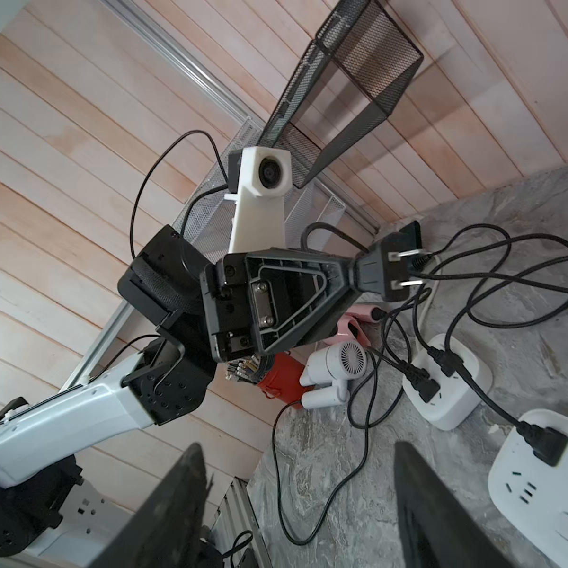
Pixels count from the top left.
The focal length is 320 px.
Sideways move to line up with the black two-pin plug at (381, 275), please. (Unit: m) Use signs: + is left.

-0.038

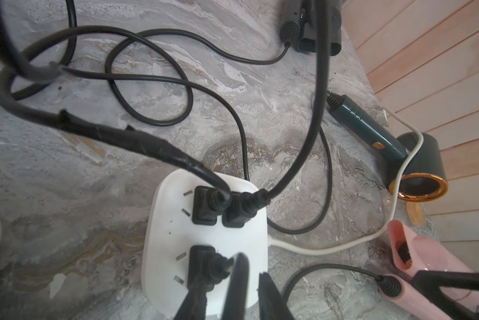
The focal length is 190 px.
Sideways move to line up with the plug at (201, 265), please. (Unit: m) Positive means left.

0.020

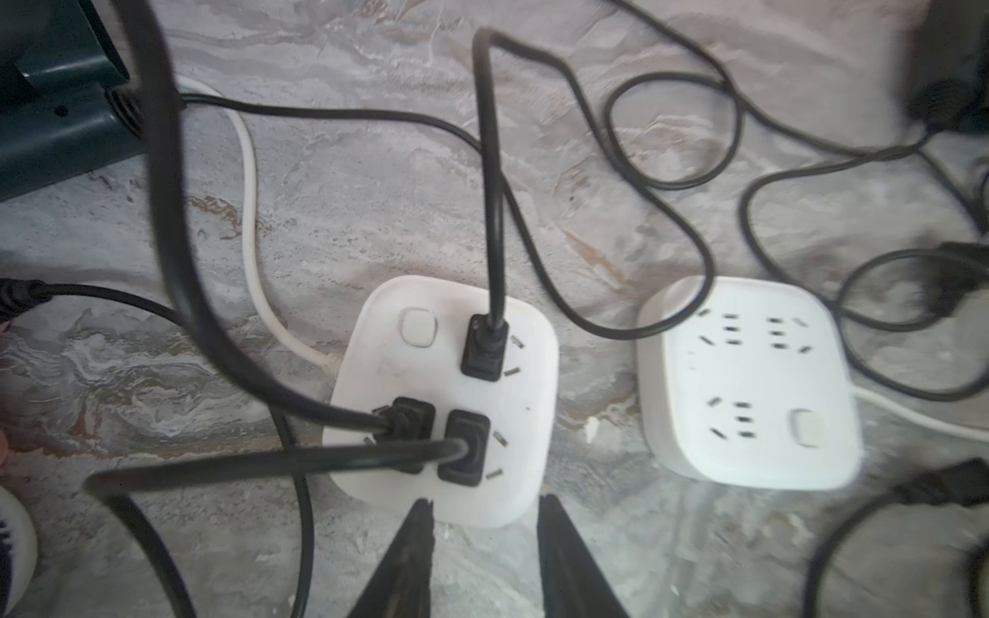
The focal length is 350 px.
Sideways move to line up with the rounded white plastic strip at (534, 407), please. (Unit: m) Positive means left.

-0.022

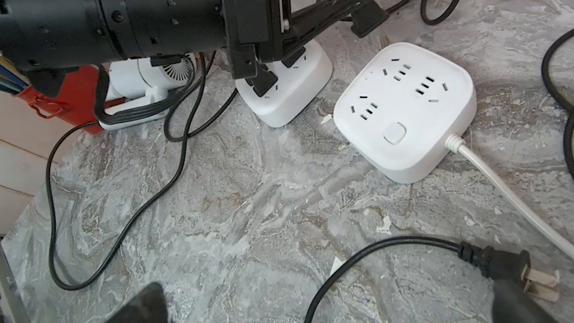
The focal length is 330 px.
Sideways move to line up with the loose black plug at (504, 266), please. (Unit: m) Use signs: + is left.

-0.099

